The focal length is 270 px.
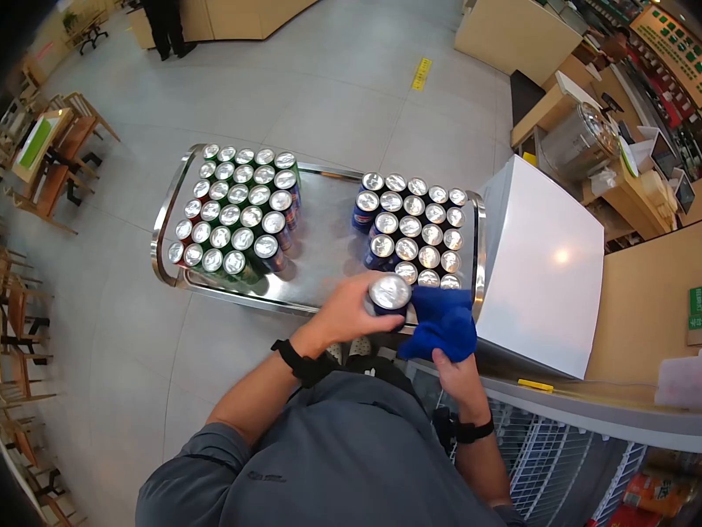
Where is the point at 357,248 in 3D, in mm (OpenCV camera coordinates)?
(17, -42, 759)

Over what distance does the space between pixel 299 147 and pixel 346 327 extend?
1.682 meters

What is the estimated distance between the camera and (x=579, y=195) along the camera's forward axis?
4.495ft

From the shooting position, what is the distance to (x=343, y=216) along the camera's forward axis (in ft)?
2.556

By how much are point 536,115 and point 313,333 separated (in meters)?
2.197

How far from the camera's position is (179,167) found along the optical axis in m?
0.623

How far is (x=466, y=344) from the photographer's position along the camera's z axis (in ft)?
1.085

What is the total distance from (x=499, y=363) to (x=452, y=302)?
0.946m

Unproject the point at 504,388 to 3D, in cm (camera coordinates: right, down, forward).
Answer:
(30.2, 24.7, 43.6)

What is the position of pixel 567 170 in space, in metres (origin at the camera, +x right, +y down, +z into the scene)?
(1.453, -0.658, 1.337)

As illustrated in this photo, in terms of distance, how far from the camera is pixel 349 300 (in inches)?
15.13

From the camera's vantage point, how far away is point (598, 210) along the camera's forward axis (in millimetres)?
1443

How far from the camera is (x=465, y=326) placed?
0.331 metres

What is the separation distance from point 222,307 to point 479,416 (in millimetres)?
1452

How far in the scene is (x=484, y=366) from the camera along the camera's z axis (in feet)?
3.570

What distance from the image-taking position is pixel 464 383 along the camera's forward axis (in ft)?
1.088

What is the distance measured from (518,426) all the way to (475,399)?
58.8 cm
